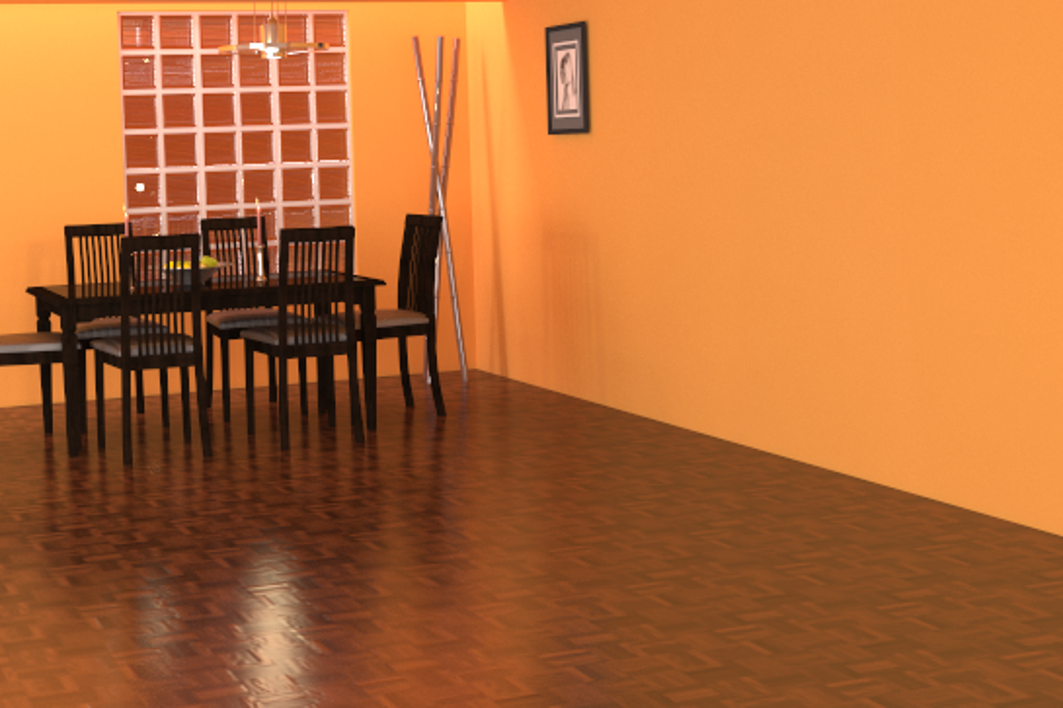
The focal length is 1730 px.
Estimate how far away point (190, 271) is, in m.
6.653
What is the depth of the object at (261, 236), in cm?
677.9
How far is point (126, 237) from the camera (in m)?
6.498
